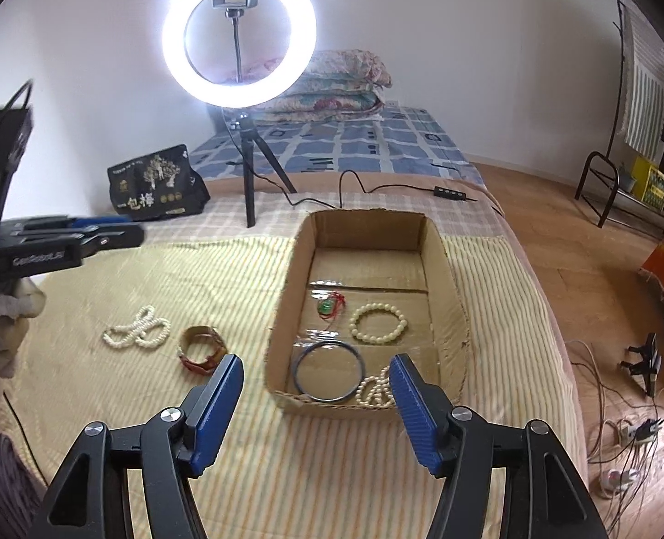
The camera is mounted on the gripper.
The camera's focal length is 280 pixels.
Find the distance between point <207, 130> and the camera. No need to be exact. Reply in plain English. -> The distance from the camera to point <207, 130> is 1072 mm.
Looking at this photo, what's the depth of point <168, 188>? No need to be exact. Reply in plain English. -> Looking through the camera, point <168, 188> is about 500 mm away.
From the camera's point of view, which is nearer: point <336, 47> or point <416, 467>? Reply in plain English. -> Of point <336, 47> and point <416, 467>, the shallower in depth is point <416, 467>.
